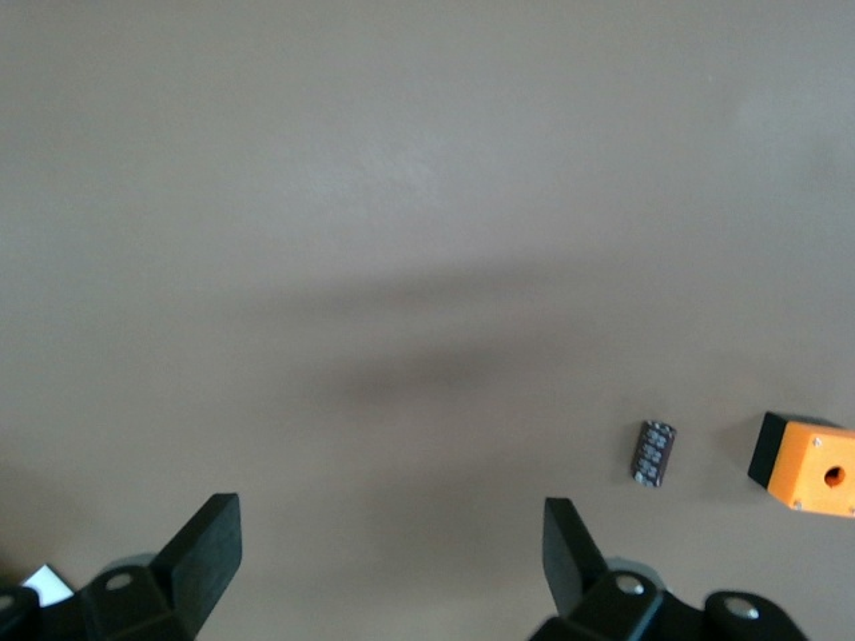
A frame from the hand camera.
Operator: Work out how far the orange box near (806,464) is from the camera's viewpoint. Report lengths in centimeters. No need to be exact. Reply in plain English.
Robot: The orange box near (806,464) appears at a camera distance of 49 cm.
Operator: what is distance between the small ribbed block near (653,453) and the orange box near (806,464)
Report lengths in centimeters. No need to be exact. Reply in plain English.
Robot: Going straight from the small ribbed block near (653,453) to the orange box near (806,464) covers 14 cm.
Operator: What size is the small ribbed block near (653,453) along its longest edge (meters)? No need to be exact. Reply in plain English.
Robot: In the real world, the longest dimension of the small ribbed block near (653,453) is about 0.07 m.
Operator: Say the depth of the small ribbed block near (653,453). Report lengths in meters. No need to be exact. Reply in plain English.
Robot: The estimated depth of the small ribbed block near (653,453) from the camera is 0.52 m.
